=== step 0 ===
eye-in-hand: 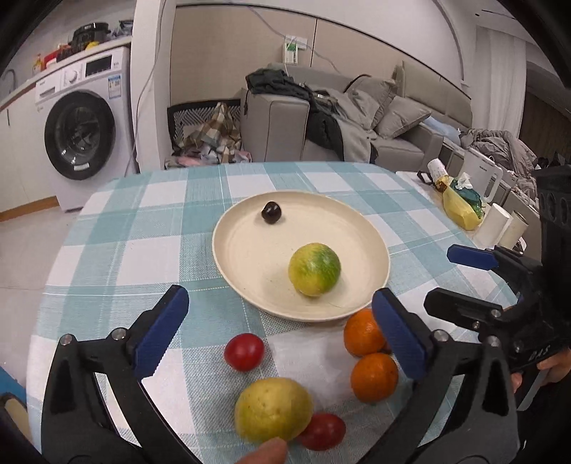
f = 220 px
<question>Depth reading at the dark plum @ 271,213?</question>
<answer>roughly 0.272 m</answer>
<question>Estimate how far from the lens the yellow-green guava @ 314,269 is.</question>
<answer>roughly 0.179 m</answer>
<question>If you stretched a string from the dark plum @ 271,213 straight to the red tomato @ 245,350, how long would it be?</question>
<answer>roughly 0.173 m</answer>
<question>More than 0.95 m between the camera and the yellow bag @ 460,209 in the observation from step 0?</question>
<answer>no</answer>
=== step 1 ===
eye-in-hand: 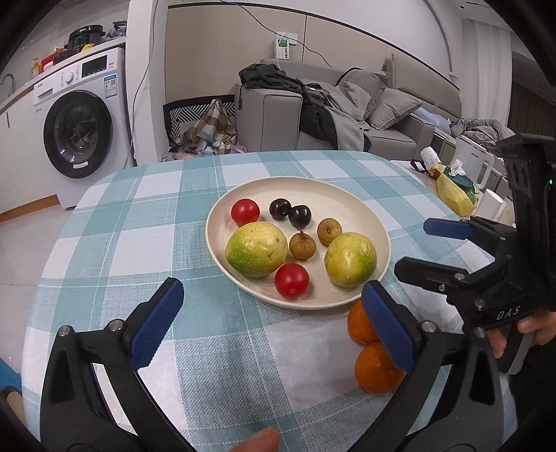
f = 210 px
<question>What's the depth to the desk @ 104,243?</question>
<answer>roughly 0.203 m</answer>
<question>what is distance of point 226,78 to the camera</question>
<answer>roughly 1.271 m</answer>
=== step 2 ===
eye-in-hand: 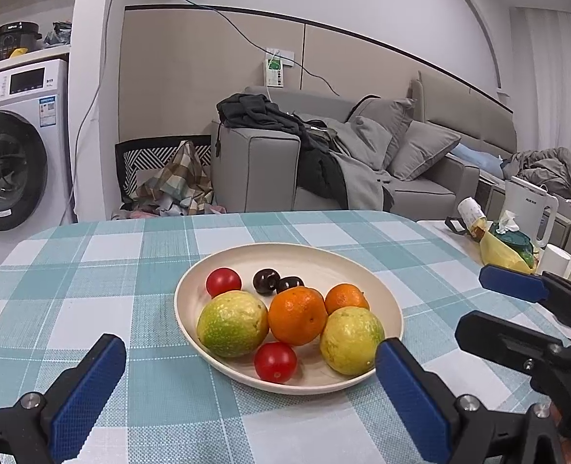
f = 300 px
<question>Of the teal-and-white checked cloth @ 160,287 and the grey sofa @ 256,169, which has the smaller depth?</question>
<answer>the teal-and-white checked cloth</answer>
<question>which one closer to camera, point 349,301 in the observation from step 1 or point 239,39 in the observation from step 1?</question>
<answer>point 349,301 in the observation from step 1</answer>
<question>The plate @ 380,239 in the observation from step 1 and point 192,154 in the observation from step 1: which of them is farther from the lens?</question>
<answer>point 192,154 in the observation from step 1</answer>
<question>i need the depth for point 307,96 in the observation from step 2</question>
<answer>roughly 1.583 m</answer>
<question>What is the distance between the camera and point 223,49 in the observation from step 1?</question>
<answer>roughly 1.121 m</answer>
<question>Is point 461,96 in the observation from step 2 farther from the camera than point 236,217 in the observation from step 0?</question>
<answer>yes</answer>
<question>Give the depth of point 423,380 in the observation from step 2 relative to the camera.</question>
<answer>roughly 0.081 m</answer>
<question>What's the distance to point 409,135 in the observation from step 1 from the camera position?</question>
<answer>roughly 1.265 m</answer>
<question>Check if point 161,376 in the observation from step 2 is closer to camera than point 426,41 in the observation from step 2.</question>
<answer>yes</answer>
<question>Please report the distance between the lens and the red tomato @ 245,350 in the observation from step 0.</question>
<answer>roughly 0.134 m</answer>
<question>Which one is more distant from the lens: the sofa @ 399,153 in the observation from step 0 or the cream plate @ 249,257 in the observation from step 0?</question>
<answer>the sofa</answer>
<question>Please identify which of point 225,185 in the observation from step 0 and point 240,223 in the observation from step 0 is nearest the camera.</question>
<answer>point 240,223 in the observation from step 0</answer>
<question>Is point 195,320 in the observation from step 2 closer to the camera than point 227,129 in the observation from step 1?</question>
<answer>yes</answer>
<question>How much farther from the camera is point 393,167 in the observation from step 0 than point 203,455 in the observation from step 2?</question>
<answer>1.066 m</answer>
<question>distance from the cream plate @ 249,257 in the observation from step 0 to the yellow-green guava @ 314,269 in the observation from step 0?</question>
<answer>roughly 0.082 m</answer>
